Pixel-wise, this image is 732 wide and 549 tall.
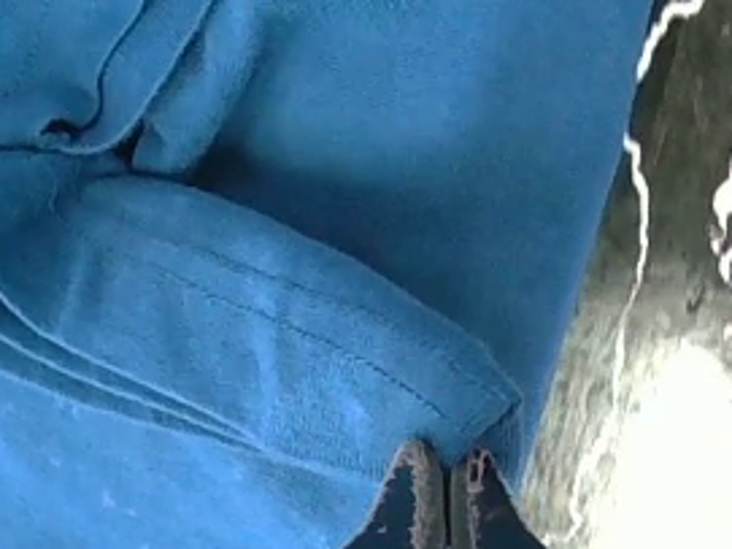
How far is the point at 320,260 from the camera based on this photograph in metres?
0.17

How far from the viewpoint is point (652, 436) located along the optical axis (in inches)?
8.35

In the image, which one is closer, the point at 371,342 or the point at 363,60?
the point at 371,342

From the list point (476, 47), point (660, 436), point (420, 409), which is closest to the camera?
point (420, 409)

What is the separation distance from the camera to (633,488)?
21.6cm

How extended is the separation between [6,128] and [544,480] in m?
0.13

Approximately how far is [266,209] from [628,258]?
0.231 ft

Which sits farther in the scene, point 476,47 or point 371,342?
point 476,47

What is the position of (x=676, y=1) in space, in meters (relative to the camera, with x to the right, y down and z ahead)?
(0.056, -0.049, 0.189)

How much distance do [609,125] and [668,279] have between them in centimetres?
3.5

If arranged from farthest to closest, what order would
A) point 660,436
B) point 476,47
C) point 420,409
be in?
point 660,436, point 476,47, point 420,409

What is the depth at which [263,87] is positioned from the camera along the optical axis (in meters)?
0.20

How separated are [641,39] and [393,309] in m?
0.07

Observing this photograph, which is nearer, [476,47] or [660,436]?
[476,47]

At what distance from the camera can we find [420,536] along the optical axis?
106 mm

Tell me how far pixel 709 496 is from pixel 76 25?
0.15 meters

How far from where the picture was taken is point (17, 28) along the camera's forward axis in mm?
209

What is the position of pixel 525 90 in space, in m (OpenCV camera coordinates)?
(0.028, -0.032, 0.187)

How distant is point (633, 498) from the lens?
21.7cm

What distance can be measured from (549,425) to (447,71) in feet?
0.26

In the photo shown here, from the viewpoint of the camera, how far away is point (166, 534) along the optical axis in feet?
0.71

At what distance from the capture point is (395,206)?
19.7 cm

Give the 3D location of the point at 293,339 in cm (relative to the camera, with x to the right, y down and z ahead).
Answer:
(-1.1, 1.0, 16.4)
